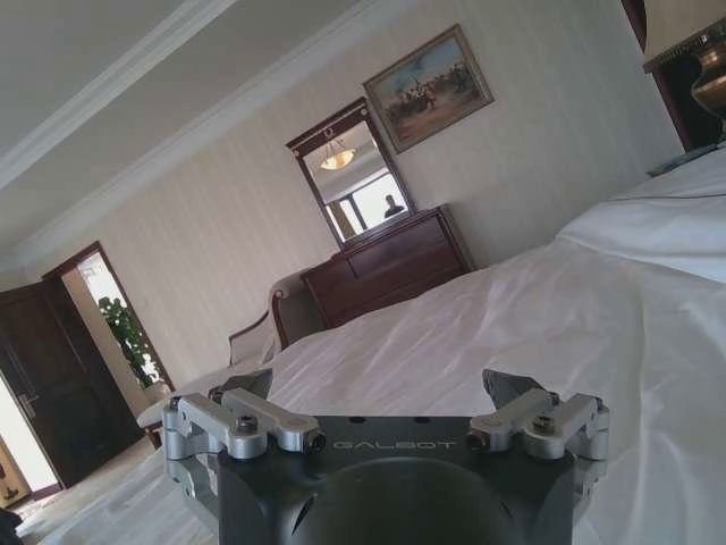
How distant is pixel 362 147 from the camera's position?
11.334 ft

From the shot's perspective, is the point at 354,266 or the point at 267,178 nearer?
the point at 354,266

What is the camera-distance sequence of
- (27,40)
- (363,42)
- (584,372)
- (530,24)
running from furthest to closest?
1. (363,42)
2. (530,24)
3. (27,40)
4. (584,372)

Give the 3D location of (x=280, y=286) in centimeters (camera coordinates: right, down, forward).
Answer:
(-54.6, 6.4, 315.2)

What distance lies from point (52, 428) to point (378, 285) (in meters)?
3.527

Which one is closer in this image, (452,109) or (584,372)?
(584,372)

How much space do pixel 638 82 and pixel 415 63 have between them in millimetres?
1485

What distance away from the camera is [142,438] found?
15.569 feet

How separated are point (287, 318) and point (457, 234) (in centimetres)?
136.2

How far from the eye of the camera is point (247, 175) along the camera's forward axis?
3805 mm

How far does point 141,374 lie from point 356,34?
4.081 meters

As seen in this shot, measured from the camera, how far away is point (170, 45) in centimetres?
269.4

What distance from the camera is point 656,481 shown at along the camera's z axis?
12.46 inches

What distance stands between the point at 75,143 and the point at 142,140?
54.0 cm

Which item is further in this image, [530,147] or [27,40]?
[530,147]

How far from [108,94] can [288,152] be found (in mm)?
1332

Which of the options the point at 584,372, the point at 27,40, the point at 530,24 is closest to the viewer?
the point at 584,372

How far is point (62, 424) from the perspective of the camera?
14.122ft

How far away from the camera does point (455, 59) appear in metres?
3.162

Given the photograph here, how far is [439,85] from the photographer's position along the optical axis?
10.586ft

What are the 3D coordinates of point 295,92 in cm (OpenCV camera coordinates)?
(-50.0, -148.7, 354.9)

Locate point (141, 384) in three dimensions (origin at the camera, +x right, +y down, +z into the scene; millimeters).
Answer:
(-2431, 1196, 4961)

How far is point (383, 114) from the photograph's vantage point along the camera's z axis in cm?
337.9
